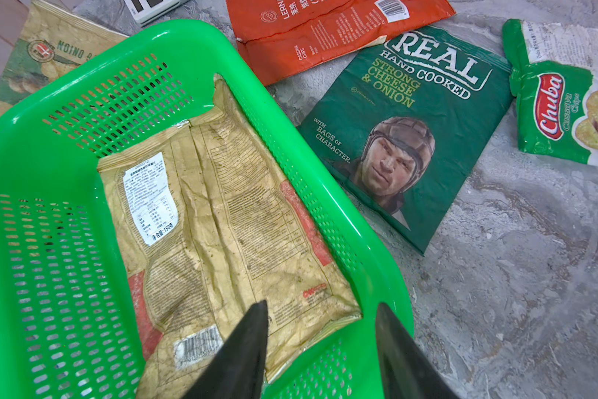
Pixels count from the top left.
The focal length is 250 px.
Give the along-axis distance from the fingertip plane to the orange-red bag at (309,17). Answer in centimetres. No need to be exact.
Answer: 36 cm
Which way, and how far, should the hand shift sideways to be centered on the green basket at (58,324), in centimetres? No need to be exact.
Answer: left: 23 cm
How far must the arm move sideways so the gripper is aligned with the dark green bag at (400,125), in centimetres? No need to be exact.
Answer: right: 9 cm
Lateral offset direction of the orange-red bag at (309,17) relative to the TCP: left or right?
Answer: left
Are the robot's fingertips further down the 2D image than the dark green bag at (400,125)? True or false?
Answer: true
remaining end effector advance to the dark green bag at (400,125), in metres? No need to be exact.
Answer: 0.23 m
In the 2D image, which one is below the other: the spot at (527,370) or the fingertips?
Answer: the spot at (527,370)
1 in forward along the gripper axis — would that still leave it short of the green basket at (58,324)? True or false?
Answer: true
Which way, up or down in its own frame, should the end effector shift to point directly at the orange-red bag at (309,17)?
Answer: up
